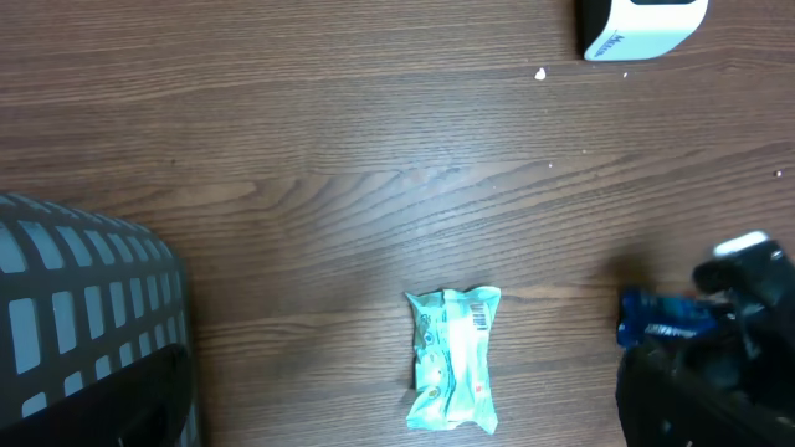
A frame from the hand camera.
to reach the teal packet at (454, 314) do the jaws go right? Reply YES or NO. YES
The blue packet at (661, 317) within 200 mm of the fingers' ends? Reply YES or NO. NO
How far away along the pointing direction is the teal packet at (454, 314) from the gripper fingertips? 0.212 m
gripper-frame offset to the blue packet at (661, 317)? 0.236 m right, then 0.161 m down, then 0.217 m forward
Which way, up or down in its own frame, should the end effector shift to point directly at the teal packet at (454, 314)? down
